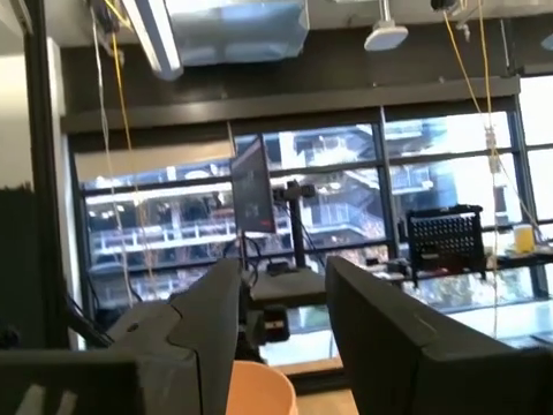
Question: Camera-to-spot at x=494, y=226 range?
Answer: Close to 436 centimetres.

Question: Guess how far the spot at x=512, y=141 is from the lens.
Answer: Looks like 445 centimetres.

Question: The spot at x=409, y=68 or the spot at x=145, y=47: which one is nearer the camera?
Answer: I'd say the spot at x=145, y=47.

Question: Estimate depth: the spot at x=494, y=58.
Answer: The depth is 423 centimetres.

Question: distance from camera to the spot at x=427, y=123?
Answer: Estimated at 434 centimetres.

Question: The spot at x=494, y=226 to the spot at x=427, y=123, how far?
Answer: I get 137 centimetres.

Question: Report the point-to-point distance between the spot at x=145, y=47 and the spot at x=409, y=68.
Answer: It's about 283 centimetres.

